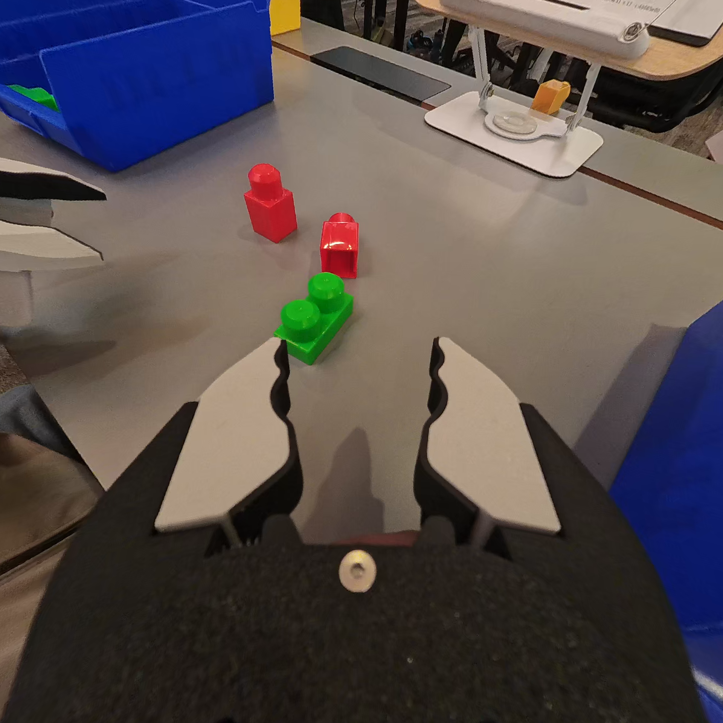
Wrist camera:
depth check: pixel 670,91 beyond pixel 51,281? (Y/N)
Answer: Y.
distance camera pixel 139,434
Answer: Around 7.7 in.
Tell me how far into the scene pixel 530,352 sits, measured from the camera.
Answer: Around 9.6 in.
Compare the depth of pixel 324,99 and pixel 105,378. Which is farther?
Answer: Pixel 324,99.
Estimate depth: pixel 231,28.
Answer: Around 13.9 in.
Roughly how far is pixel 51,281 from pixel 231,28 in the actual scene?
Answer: Around 13.9 in.
